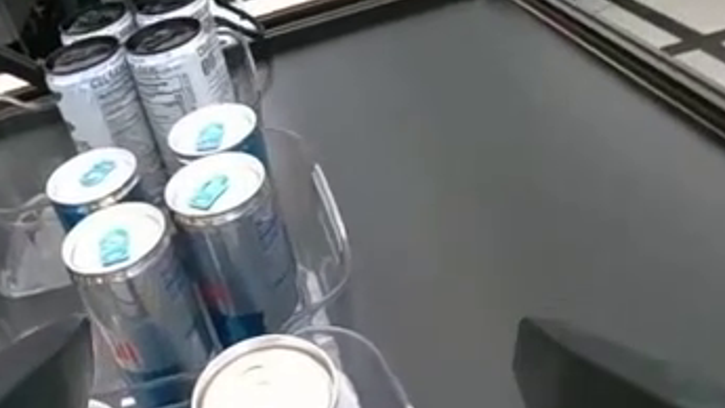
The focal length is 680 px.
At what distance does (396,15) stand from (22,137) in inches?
17.66

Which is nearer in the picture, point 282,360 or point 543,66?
point 282,360

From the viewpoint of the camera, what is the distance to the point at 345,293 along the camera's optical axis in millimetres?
468

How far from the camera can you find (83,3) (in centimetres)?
52.0

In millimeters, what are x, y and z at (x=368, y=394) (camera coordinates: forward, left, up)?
(400, -2, -110)

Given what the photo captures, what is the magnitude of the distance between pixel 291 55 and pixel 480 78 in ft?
0.73

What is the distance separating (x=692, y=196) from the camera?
0.51m

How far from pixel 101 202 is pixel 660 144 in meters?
0.42

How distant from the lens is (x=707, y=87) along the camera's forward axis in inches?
22.69

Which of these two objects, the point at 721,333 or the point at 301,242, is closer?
the point at 721,333

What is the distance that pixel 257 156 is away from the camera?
375mm

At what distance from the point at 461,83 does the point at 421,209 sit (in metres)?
0.19

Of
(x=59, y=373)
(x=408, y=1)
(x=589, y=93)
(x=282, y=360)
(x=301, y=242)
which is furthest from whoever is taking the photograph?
(x=408, y=1)

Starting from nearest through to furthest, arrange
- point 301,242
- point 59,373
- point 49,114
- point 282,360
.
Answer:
point 59,373 < point 282,360 < point 301,242 < point 49,114

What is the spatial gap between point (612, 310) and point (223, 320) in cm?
23.4

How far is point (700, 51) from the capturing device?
234.7 centimetres

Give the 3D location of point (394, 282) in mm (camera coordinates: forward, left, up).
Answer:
(473, -19, -53)

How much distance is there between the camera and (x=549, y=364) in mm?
103

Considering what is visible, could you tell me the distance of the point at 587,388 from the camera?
9.4 cm

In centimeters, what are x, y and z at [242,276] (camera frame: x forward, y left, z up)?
(34.0, 6.1, -3.7)

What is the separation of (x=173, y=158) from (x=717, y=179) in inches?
14.78

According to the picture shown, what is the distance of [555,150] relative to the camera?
0.57 meters

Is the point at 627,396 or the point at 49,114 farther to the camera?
the point at 49,114
